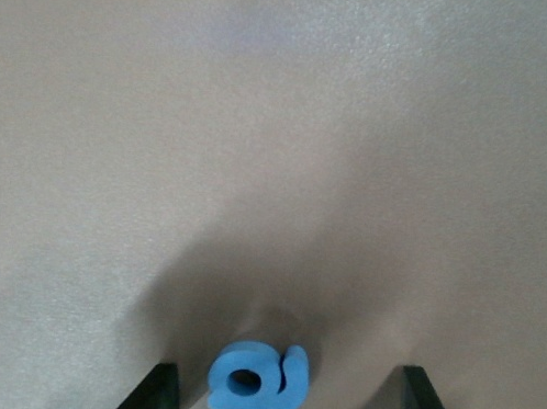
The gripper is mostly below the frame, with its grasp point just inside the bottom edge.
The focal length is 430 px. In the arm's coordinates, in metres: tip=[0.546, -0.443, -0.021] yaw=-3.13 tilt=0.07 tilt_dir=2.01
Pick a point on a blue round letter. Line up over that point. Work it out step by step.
Blue round letter: pixel (258, 378)
Where the gripper would land: (289, 390)
Gap right in the picture ≈ -0.010 m
Gap up in the picture ≈ 0.014 m
Picture right, in the arm's axes = (cos(yaw), sin(yaw)) = (cos(-3.13), sin(-3.13)) = (-1.000, -0.012)
Picture up, in the arm's axes = (-sin(yaw), cos(yaw)) = (0.012, -1.000)
Move = gap right * picture right + gap up * picture up = -0.010 * (-1.000, -0.012) + 0.014 * (0.012, -1.000) = (0.010, -0.014) m
New position = tip + move = (0.546, -0.443) + (0.010, -0.014) = (0.556, -0.457) m
Length of the move = sqrt(0.010^2 + (-0.014)^2) = 0.017 m
Lined up to begin with (within 0.02 m)? 0.017 < 0.02, so yes
